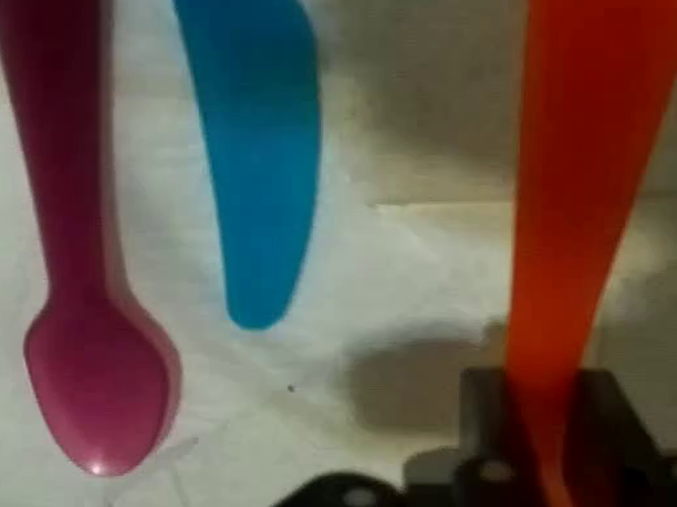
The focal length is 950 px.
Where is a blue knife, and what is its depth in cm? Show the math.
Position in the image: (272, 148)
Opposite edges: (194, 97), (319, 72)
Span in the image = sqrt((319 - 194)**2 + (97 - 72)**2) = 127 px
True span ~ 2.4 cm
Distance = focal length * true span / span in the image = 950 * 2.4 / 127 = 18.0 cm
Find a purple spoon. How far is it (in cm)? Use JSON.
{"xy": [102, 384], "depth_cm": 21.5}
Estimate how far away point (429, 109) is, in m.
0.169
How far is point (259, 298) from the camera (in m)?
0.205
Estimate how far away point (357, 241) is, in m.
0.191
